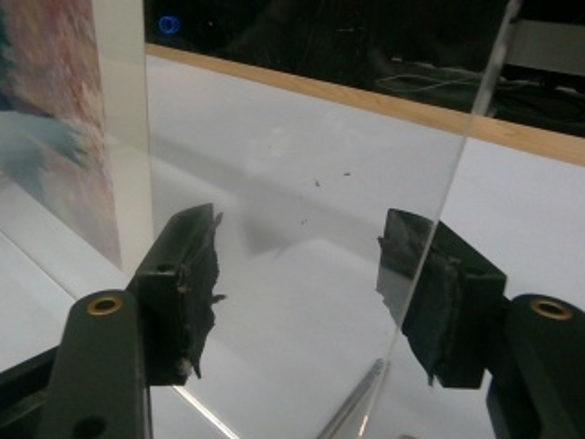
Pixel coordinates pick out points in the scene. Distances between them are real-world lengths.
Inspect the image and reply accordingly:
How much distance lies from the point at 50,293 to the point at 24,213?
0.092m

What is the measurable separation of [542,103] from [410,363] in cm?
195.1

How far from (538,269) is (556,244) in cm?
2.8

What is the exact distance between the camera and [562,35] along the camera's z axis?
1428 millimetres

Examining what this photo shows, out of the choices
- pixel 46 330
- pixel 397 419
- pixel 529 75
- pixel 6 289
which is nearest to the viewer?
pixel 397 419

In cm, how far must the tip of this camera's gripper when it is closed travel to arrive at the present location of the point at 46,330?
16.3

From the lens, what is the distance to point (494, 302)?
7.8 centimetres

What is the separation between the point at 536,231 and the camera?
259mm

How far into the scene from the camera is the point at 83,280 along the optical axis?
0.735 ft

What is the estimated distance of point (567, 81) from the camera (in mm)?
1794

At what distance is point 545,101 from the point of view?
1.786m

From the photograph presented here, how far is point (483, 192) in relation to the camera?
0.288 metres

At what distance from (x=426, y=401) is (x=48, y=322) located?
0.626ft

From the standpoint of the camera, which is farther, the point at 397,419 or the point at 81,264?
the point at 81,264

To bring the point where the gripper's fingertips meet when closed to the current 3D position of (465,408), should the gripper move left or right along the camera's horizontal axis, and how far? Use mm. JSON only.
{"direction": "right", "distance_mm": 73}

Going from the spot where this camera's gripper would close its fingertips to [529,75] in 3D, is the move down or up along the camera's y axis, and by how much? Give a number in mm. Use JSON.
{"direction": "up", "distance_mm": 645}

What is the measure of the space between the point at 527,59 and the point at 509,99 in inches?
12.00

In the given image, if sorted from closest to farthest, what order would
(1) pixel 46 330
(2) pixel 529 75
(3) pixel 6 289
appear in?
(1) pixel 46 330 < (3) pixel 6 289 < (2) pixel 529 75

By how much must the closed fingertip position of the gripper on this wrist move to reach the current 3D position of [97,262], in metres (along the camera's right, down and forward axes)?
(-0.119, 0.020, 0.122)

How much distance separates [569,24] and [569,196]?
1482 millimetres

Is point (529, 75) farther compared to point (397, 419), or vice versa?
point (529, 75)

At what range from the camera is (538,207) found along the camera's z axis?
0.906ft

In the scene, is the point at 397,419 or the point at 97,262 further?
the point at 97,262

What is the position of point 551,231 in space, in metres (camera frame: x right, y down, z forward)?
(0.160, 0.007, 0.259)

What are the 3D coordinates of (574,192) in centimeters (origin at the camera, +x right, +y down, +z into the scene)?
(19.3, -1.8, 28.7)

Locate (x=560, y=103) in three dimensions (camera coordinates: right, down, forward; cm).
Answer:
(112.8, -49.1, 176.5)

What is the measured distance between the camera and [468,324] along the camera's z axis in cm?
7.8
